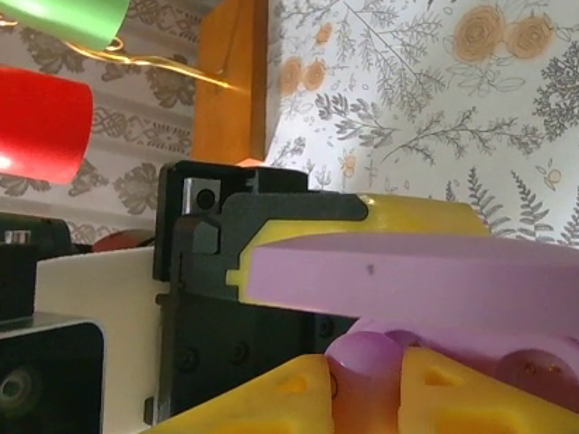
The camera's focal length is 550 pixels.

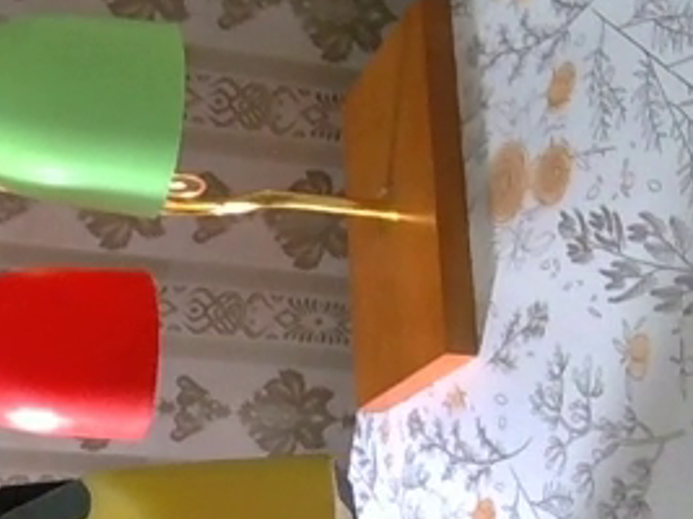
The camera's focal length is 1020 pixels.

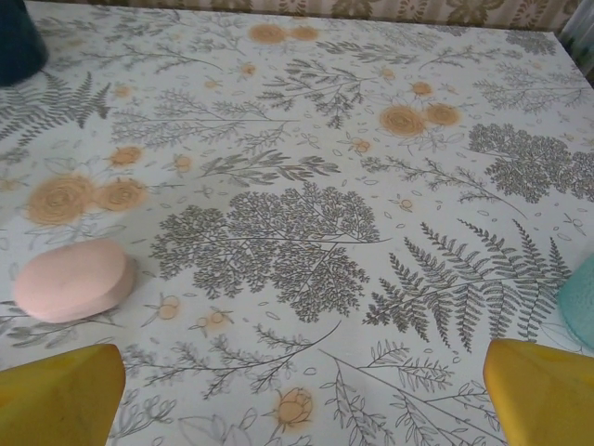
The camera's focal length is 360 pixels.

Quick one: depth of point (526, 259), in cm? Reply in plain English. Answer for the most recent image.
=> Depth: 25.4 centimetres.
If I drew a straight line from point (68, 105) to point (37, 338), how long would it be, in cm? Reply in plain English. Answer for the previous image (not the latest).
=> About 10.3 centimetres.
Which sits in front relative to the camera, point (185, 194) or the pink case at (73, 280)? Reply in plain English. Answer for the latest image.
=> The pink case at (73, 280) is closer.
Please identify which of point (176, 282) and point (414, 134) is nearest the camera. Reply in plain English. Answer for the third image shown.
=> Point (176, 282) is in front.
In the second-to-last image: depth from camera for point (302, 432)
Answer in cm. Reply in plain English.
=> 73.7 centimetres.
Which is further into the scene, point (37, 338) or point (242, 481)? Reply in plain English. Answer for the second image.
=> That's point (37, 338).
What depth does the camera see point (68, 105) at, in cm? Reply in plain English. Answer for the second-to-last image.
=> It's 40.2 centimetres away.
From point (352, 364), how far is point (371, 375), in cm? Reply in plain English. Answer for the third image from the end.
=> Just about 0.4 centimetres.
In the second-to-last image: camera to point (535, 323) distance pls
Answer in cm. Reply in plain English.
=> Somewhere near 47.6 centimetres.
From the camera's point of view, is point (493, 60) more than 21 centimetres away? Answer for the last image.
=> Yes
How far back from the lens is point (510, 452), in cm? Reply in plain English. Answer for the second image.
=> I'd estimate 48.3 centimetres.
